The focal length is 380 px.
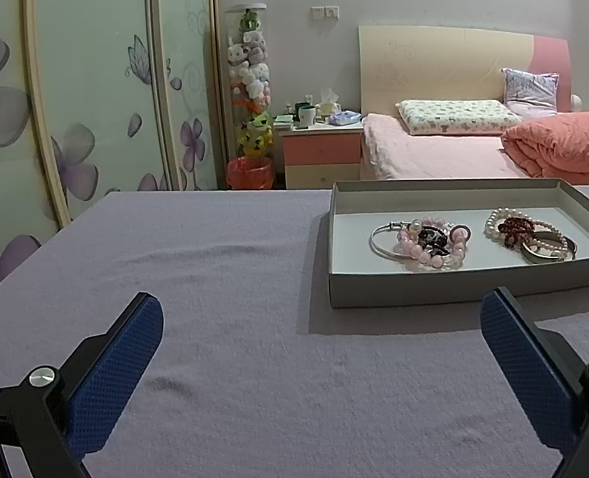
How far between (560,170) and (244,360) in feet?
4.366

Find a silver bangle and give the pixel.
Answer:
[381,238]

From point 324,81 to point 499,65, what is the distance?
1123 millimetres

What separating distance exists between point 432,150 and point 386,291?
1470mm

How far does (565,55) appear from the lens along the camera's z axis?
1838 mm

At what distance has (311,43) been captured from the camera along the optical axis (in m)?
2.088

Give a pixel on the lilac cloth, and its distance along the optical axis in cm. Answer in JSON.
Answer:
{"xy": [262, 400], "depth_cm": 23.8}

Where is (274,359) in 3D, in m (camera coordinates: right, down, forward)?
(-0.015, 0.088, 0.270)

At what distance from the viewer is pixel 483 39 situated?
1.896 m

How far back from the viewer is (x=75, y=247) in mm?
431

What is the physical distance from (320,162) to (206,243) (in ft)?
5.699

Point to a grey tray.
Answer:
(483, 287)

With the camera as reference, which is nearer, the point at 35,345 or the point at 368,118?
the point at 35,345

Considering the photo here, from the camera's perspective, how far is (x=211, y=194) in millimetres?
559

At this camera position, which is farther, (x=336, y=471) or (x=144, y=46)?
(x=144, y=46)

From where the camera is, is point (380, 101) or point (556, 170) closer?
point (556, 170)

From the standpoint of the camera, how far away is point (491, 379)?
226 millimetres

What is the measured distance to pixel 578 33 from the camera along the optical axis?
5.910 feet

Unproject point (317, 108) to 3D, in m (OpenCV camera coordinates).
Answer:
(0.130, -0.759, 2.145)

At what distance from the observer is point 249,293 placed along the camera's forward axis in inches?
13.46
